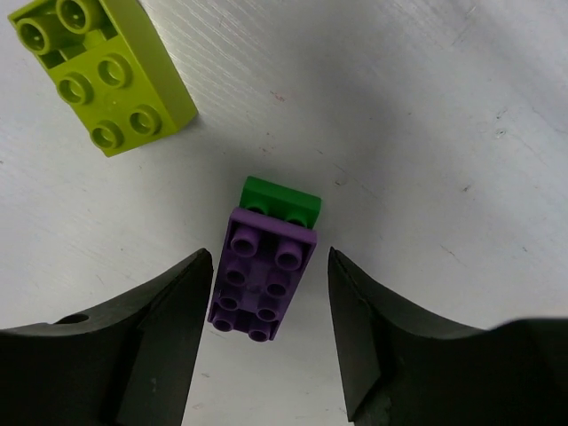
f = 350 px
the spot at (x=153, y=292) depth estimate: 9.5 cm
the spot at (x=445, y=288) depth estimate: 16.4 cm
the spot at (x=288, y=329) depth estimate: 20.0 cm
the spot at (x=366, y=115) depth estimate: 12.1 cm
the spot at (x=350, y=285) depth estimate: 10.3 cm
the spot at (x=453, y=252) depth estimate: 15.1 cm
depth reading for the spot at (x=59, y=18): 9.5 cm
